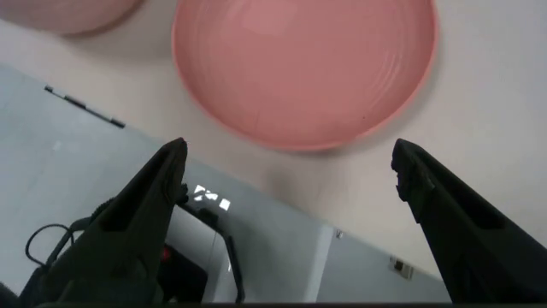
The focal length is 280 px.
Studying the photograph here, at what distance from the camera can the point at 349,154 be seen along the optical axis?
18.3 cm

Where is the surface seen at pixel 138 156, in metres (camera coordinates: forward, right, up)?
(1.010, -0.481, -0.009)

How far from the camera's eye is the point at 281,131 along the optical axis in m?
0.182

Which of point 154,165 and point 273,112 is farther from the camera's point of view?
point 273,112

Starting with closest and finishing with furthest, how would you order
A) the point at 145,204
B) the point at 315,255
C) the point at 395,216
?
the point at 145,204
the point at 395,216
the point at 315,255

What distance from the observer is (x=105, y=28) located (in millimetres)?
220

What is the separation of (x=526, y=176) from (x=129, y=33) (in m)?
0.296

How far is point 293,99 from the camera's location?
0.623 ft

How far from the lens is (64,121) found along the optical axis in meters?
1.086

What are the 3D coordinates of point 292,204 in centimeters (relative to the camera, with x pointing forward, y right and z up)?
(18.4, 1.4, -3.3)

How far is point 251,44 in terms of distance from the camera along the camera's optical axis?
201 mm

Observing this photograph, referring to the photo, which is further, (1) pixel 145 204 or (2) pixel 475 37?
(2) pixel 475 37

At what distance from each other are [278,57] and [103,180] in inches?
41.08

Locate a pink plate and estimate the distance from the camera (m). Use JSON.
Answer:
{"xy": [303, 63], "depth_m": 0.194}

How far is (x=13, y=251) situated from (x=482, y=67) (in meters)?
1.463

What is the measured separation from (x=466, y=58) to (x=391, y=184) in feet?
0.308

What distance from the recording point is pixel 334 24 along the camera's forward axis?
0.634ft

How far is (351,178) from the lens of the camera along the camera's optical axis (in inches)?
7.07
